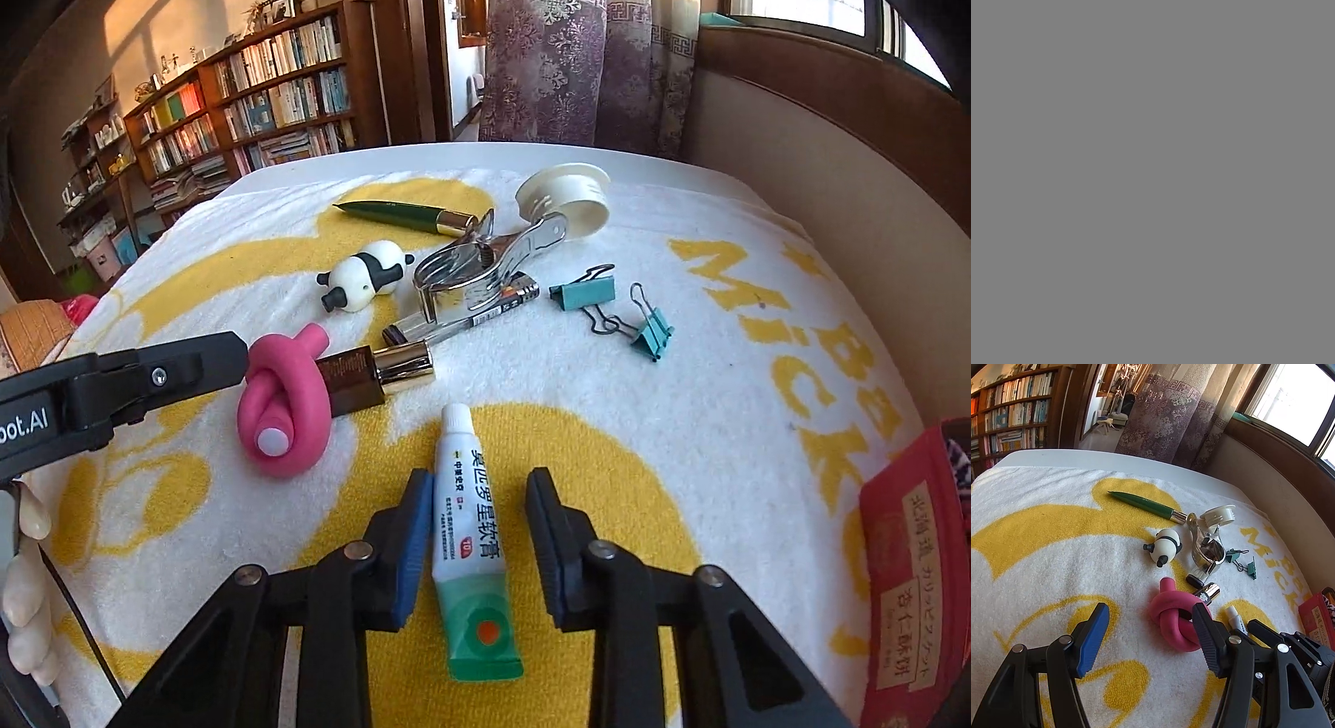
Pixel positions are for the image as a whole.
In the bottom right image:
Of the two, the point at (x=1179, y=463) and the point at (x=1083, y=445), which is closest to the camera?
Answer: point at (x=1179, y=463)
Answer this for the image: the point at (x=1070, y=436) closer to the camera than the point at (x=1079, y=525)? Write 1 for yes and 0 for no.
Answer: 0
Guess how far the point at (x=1208, y=519) is from the lens. (Unit: cm)
Answer: 26.4
From the camera, how far is the point at (x=1210, y=564), in cm?
Answer: 18.6
I'm wondering how far the point at (x=1208, y=519) is from the point at (x=1070, y=436). (Unit: cm)
Answer: 159.1
How much is the distance from the point at (x=1142, y=424) to the point at (x=1083, y=445), in cm?
Answer: 211.8
